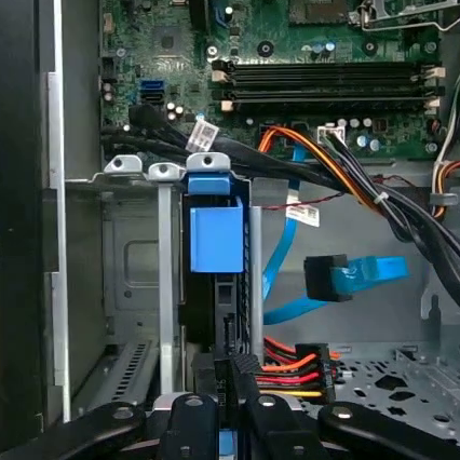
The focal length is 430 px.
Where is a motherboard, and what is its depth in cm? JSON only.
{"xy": [239, 37], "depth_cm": 30.9}
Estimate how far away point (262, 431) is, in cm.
9.8
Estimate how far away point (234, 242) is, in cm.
17.2
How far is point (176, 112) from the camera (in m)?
0.305
